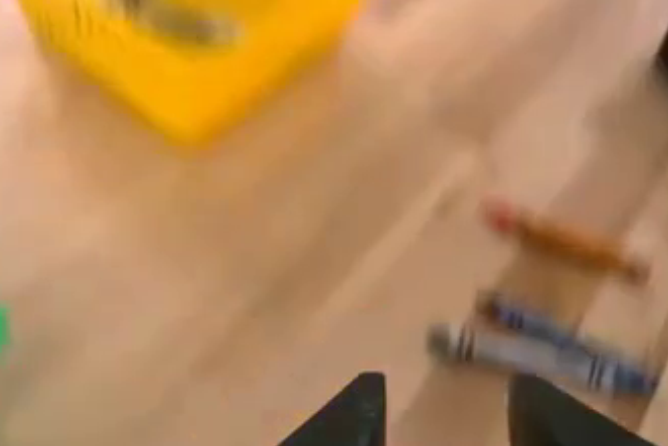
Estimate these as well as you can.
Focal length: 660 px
To be placed on the yellow bin located at [191, 7], does the orange-red crayon located at [541, 234] have to go down or up in the frame? Answer in JSON.
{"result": "up"}

Which lateral direction decreases the gripper's distance from the yellow bin located at [191, 7]? Answer in JSON.
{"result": "left"}

Which direction, right or left, would a robot push the orange-red crayon located at [541, 234] to get it to the yellow bin located at [191, 7]? Answer in JSON.
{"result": "left"}

Would a 4 in advance along the gripper axis leave the fingertips short of the level of the orange-red crayon located at [541, 234]? Answer in JSON.
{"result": true}

